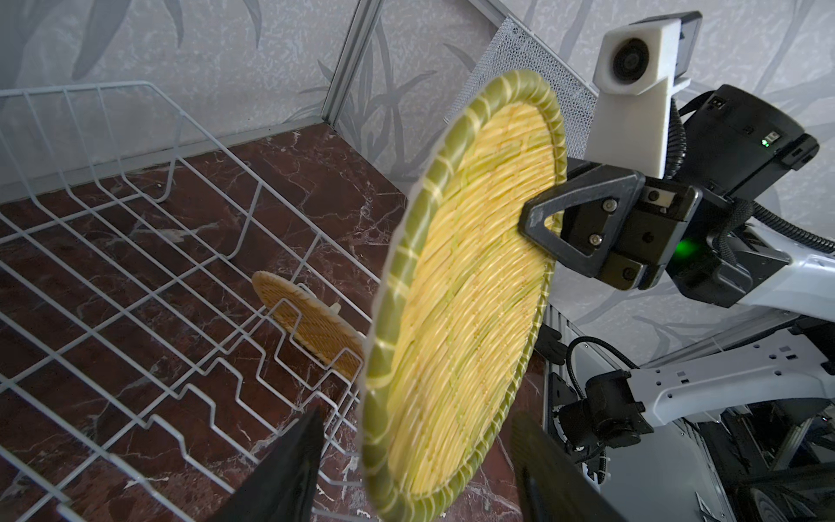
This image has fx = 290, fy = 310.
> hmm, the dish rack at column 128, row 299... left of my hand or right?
left
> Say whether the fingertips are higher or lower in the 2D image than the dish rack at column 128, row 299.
lower
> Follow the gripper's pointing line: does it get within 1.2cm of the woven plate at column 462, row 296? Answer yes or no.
no
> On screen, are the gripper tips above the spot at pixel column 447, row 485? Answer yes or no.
yes
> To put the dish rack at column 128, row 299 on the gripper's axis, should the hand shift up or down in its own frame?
down
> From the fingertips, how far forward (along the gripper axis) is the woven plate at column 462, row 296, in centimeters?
4.3
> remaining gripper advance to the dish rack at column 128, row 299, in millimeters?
189
